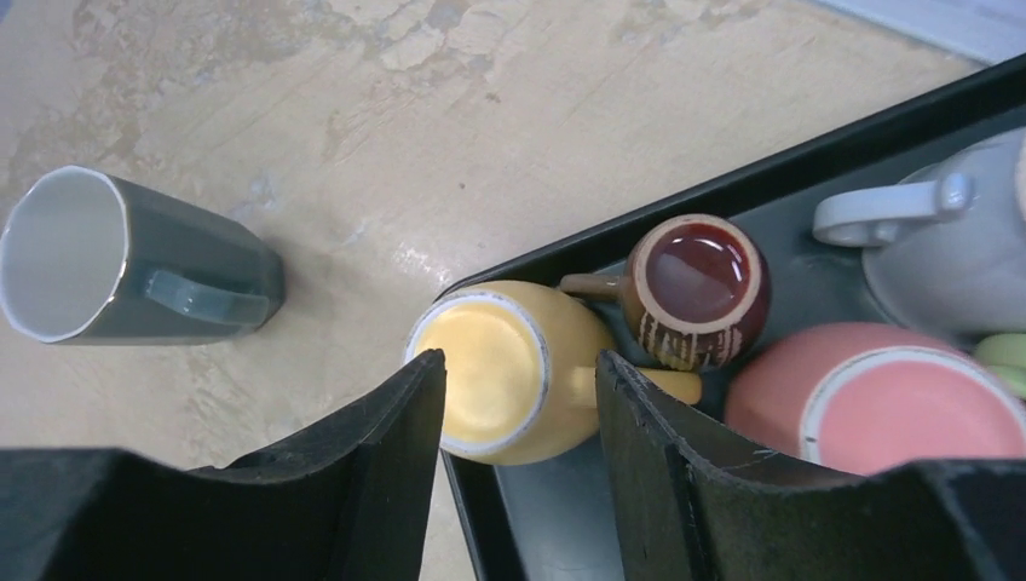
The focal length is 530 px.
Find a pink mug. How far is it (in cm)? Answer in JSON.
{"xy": [871, 406], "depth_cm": 14.6}
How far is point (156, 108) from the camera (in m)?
0.391
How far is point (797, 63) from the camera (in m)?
0.264
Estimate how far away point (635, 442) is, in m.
0.098
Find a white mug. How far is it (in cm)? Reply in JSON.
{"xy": [956, 242], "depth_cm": 18.3}
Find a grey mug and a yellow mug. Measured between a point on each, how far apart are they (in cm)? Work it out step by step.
Grey mug: at (133, 272), depth ≈ 22.6 cm
Yellow mug: at (490, 351), depth ≈ 17.8 cm
Gap in the image plane ≈ 16.1 cm
Depth gap = 22.6 − 17.8 = 4.8 cm
Total distance = √(gap in the image plane² + depth gap²) = √(16.1² + 4.8²) = 16.8 cm
